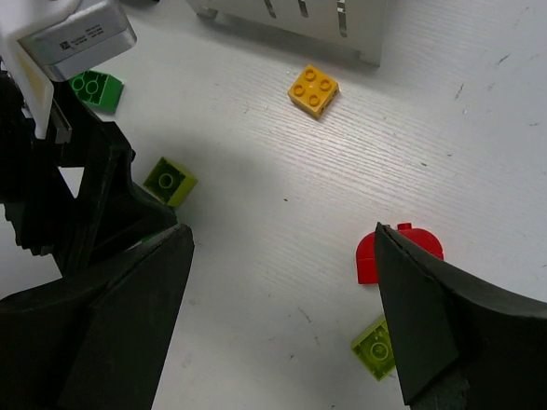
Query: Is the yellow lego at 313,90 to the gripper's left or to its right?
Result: right
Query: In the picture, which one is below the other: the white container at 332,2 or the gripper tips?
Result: the gripper tips
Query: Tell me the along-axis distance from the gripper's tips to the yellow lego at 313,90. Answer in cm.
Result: 17.9 cm
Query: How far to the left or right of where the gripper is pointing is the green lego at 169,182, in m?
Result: left 0.112 m
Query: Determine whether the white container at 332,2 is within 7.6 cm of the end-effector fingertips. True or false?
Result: false
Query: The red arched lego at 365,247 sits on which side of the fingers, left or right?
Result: right
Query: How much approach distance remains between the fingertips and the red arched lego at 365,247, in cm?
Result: 6.1 cm
